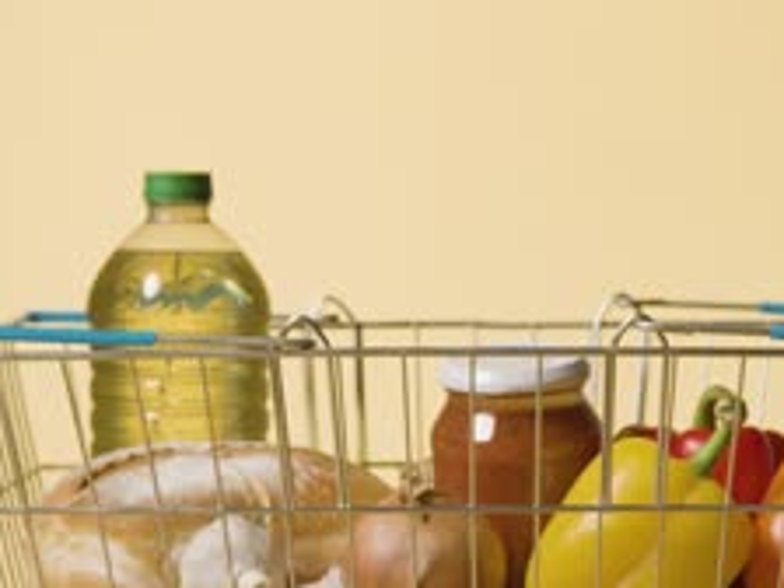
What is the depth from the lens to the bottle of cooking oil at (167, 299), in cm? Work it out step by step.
Opposite edges: (172, 171), (183, 442)
Physical size across the line of sight ≈ 14.8 cm
Apparent size = √((183 - 172)² + (442 - 171)²) = 271 px
Focal length ≈ 2190 px
Depth = focal length × physical size / apparent size = 2190 × 14.8 / 271 = 119.6 cm
